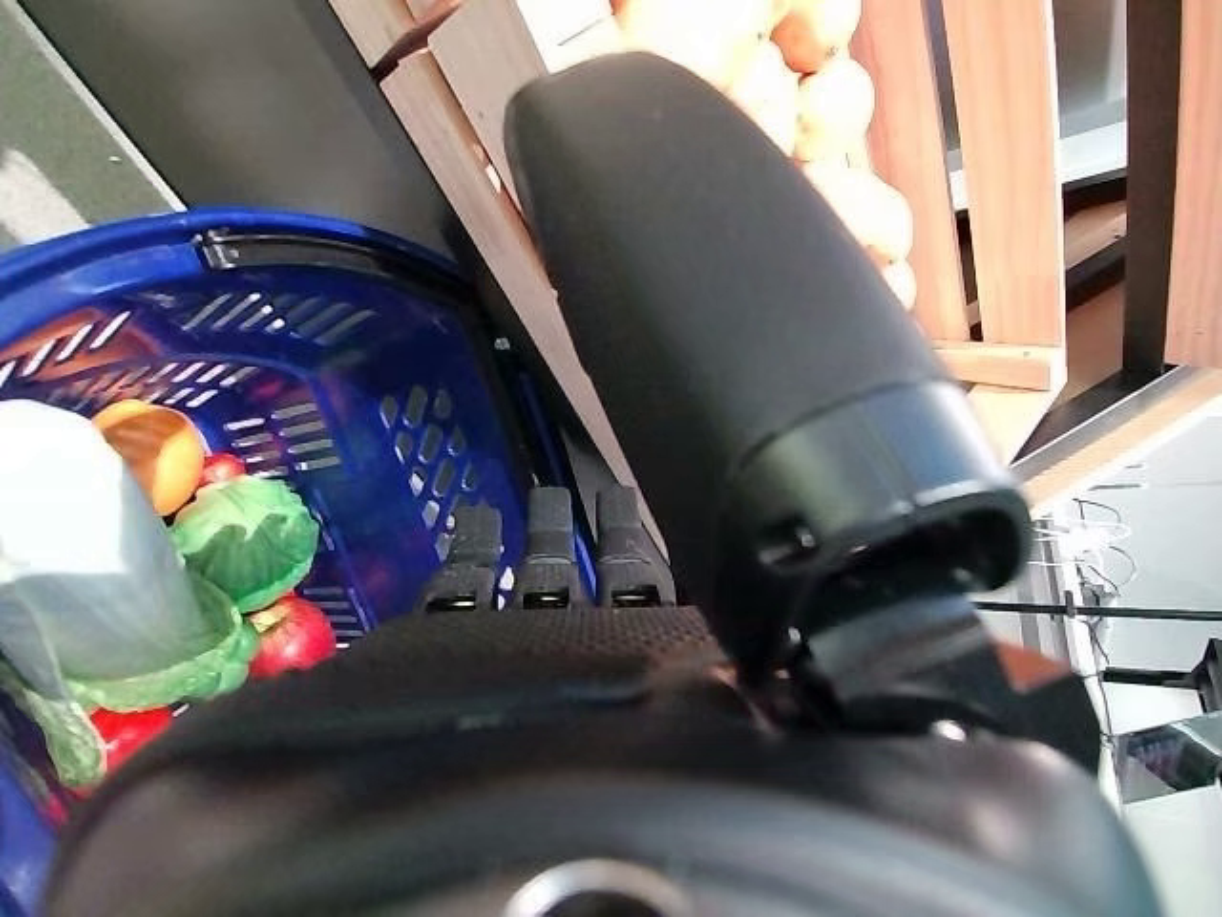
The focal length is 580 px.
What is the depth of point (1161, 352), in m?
0.47
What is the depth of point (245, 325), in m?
0.33
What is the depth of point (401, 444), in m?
0.42
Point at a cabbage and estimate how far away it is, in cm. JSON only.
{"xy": [249, 533], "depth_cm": 40.6}
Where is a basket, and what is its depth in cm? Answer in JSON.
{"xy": [325, 348], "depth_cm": 38.0}
